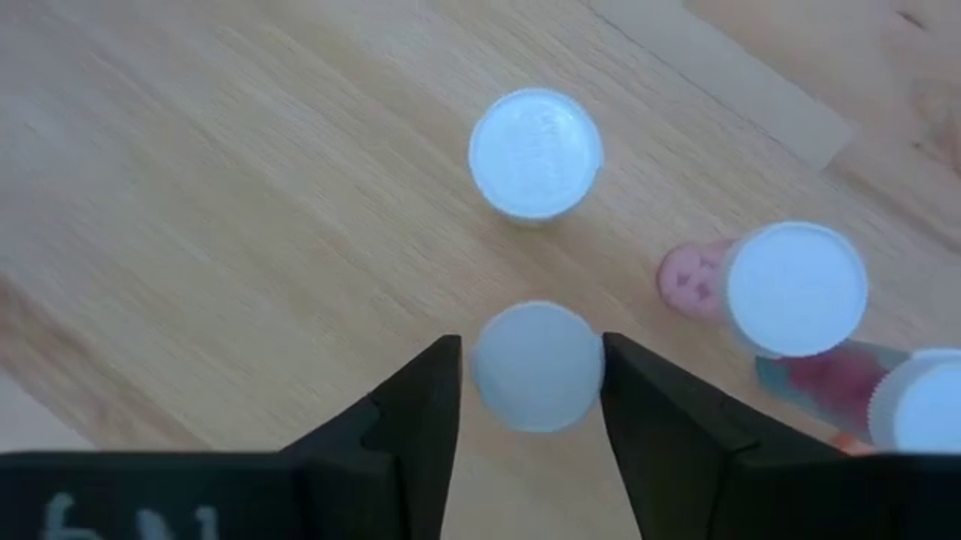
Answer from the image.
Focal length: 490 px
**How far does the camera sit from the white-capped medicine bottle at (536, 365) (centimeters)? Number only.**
9.5

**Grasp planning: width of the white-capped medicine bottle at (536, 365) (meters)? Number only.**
0.025

